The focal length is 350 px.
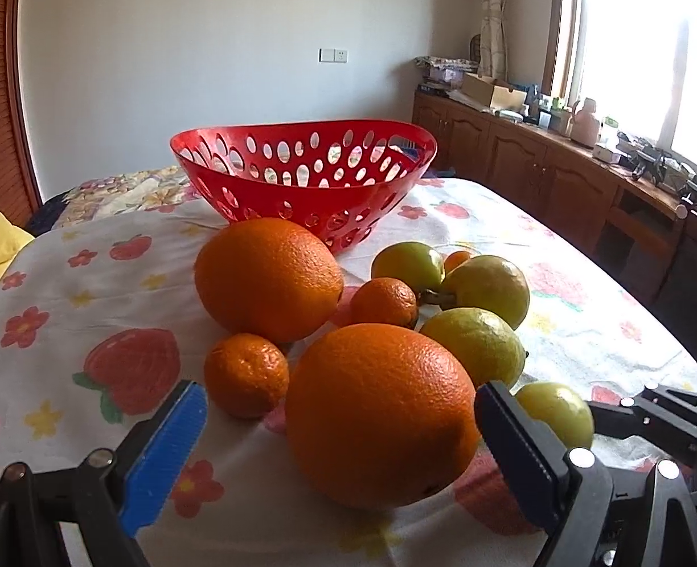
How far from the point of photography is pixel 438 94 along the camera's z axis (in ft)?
6.263

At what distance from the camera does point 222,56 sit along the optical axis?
61.18 inches

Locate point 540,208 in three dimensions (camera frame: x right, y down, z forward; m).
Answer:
(0.861, -0.337, 1.375)

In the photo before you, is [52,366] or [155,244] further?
[155,244]

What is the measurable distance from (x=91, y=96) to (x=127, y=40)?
0.377 meters

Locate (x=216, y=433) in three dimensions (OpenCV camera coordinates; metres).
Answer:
(-0.071, 0.081, 0.167)

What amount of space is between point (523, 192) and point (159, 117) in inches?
77.67

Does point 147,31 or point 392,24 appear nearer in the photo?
point 147,31

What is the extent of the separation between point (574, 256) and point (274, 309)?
366 millimetres

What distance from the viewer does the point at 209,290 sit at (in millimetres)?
190

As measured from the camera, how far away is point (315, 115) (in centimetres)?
197.7

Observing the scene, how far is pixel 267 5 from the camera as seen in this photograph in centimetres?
144.5

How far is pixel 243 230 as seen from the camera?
193 millimetres

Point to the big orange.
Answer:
(378, 412)

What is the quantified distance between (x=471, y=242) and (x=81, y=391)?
14.92 inches

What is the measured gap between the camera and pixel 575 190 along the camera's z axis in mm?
1165

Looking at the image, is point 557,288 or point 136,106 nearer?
point 557,288

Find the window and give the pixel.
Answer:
(687, 68)

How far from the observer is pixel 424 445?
10.8cm
